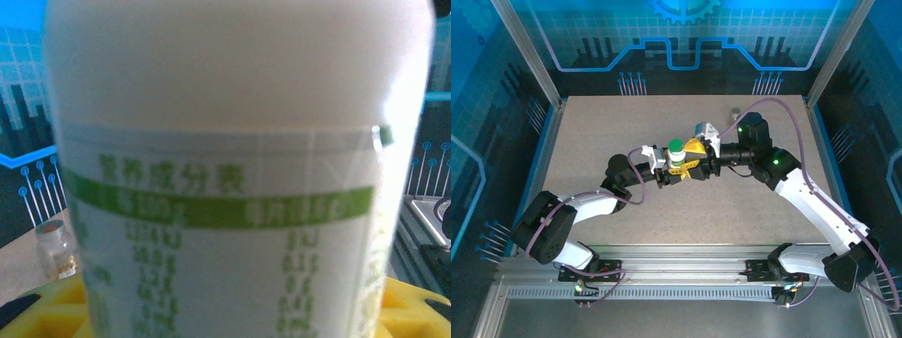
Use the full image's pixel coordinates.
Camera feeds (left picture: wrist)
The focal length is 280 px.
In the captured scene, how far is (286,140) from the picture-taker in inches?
1.62

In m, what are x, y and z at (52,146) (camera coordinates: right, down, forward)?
(-0.401, -0.052, 0.632)

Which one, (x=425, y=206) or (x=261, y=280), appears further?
(x=425, y=206)

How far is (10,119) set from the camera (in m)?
0.54

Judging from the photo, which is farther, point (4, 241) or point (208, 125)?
point (4, 241)

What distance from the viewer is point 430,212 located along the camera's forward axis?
574 mm

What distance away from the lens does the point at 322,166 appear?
4.2 cm

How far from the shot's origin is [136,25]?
4.0 cm

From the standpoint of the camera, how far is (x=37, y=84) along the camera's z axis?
587mm

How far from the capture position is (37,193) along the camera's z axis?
1.966 feet

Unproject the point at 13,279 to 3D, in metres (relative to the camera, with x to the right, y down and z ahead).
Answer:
(-0.346, 0.182, 0.443)

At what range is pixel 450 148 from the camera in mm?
592

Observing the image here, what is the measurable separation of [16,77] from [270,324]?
688mm

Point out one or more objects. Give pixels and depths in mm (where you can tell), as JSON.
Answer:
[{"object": "glass jar", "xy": [55, 247]}, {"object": "green-banded label", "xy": [233, 204], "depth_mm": 41}]

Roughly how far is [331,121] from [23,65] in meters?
0.70
